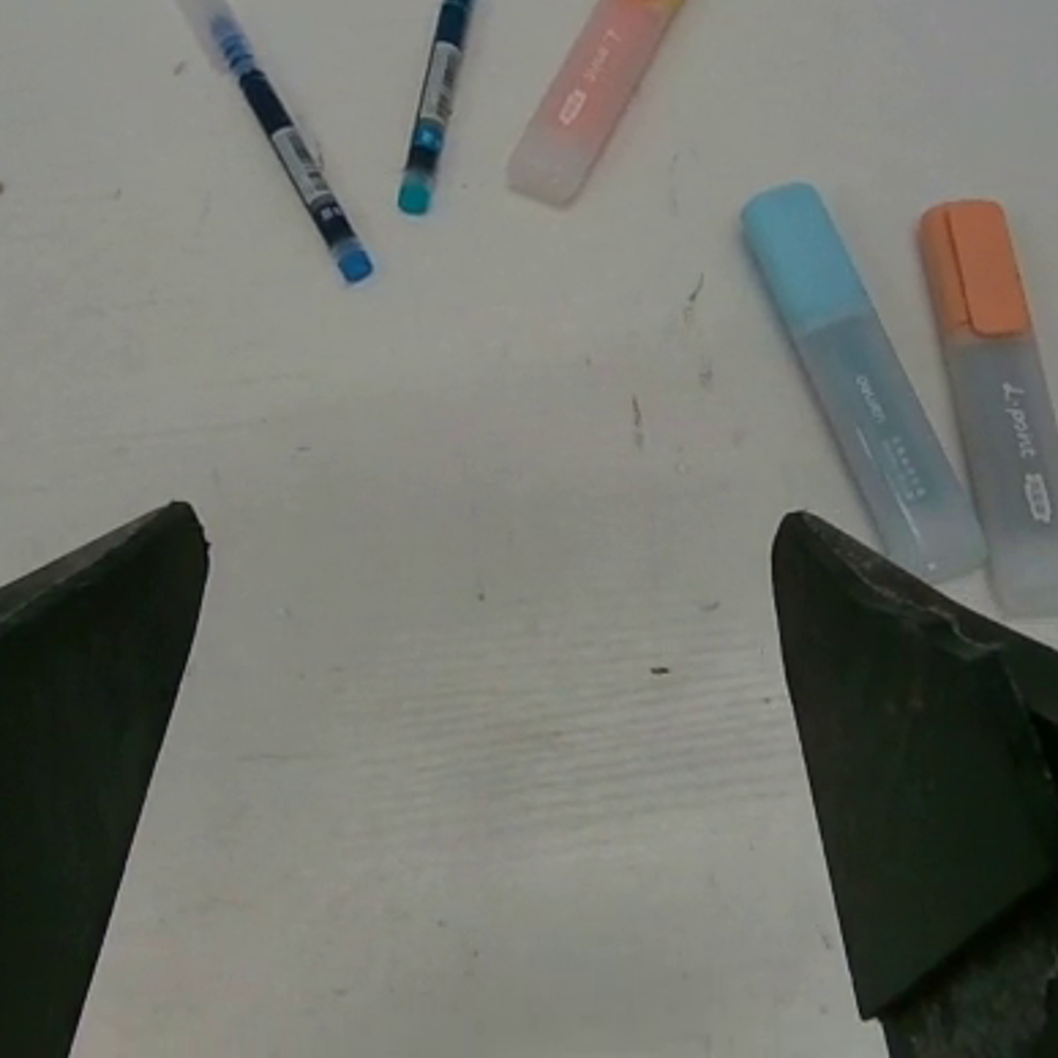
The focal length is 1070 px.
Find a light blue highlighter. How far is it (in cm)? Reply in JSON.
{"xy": [884, 432], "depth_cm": 28.1}
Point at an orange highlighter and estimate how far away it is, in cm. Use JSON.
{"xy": [568, 132], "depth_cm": 32.8}
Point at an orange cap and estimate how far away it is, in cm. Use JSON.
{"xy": [974, 282], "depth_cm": 29.3}
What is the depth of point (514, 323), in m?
0.32
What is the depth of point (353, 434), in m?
0.31
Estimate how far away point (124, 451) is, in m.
0.32
